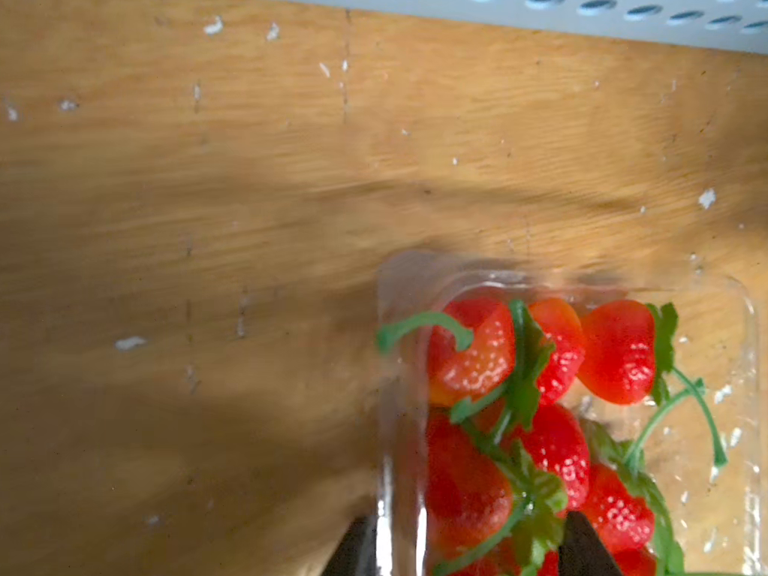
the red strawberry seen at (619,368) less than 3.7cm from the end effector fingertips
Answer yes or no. no
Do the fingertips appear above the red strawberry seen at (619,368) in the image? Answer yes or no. no
